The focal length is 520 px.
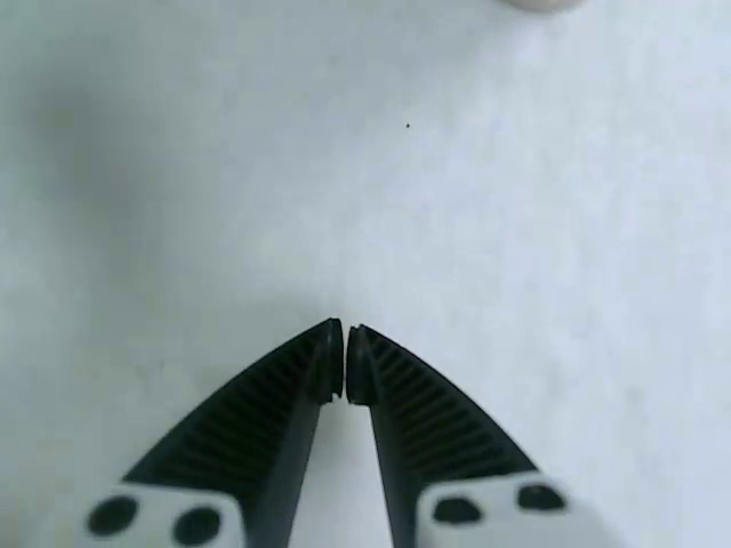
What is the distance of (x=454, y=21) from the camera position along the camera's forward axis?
0.14m

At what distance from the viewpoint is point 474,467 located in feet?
0.28

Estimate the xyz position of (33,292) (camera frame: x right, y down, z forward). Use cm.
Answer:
(-8.6, 0.7, 13.7)

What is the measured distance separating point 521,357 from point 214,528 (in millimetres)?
88

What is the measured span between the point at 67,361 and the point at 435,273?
98 mm

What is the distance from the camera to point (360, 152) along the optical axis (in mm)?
139

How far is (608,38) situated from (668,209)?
0.05 m

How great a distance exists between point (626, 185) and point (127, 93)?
0.14 m

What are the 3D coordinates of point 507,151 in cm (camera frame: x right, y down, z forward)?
(3.9, -3.0, 13.7)

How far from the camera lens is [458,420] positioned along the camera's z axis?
9.6cm

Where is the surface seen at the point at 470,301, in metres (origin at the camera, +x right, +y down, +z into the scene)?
(0.029, 0.009, 0.135)

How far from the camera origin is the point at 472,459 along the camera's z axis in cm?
8.7

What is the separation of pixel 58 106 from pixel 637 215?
15.7 cm

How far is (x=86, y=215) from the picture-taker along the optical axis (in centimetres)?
13.9

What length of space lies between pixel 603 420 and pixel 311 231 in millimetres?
89

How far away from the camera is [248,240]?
0.452ft

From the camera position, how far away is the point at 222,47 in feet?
0.47

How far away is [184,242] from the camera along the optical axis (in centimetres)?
13.8
